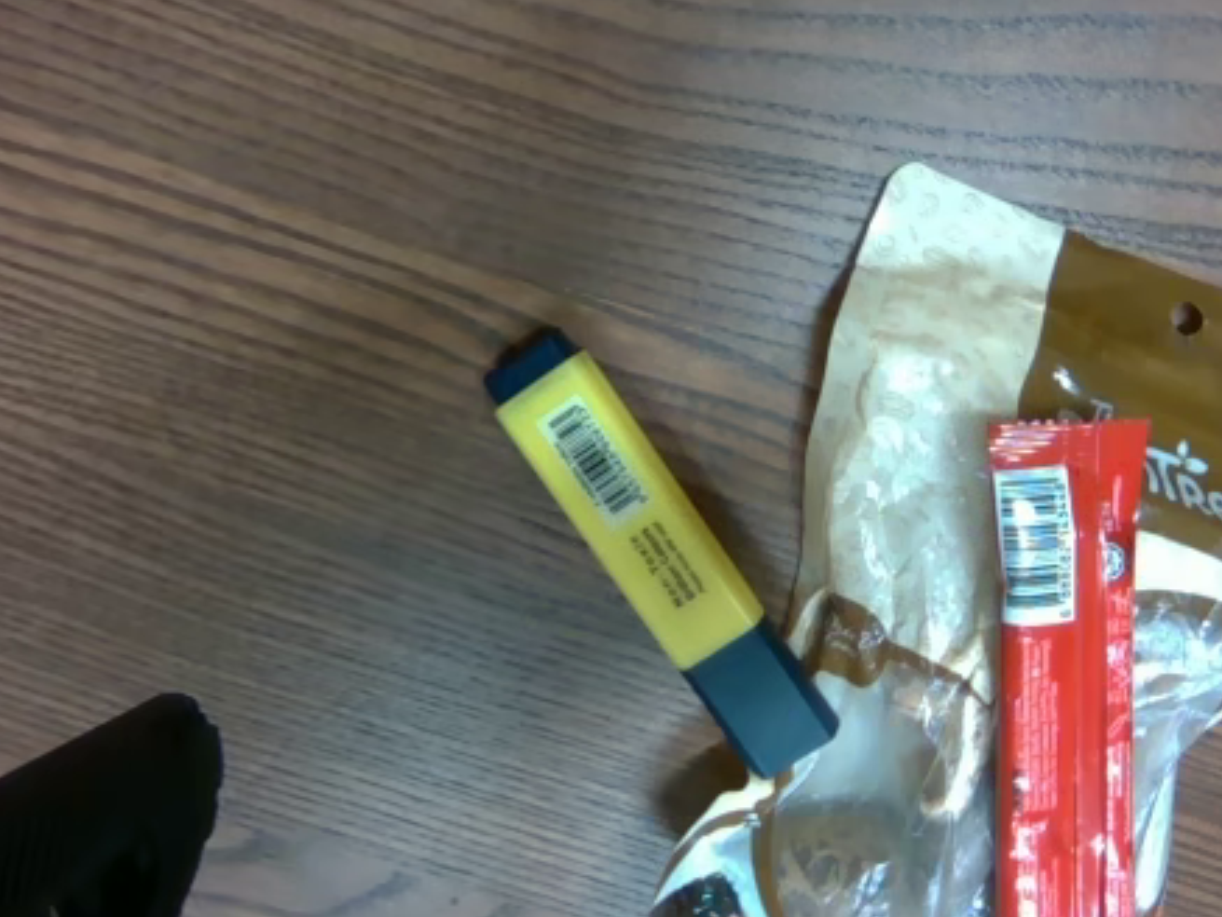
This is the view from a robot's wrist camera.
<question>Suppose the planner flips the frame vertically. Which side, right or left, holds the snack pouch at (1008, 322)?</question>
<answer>right</answer>
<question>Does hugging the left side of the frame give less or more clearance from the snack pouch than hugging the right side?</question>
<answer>more</answer>
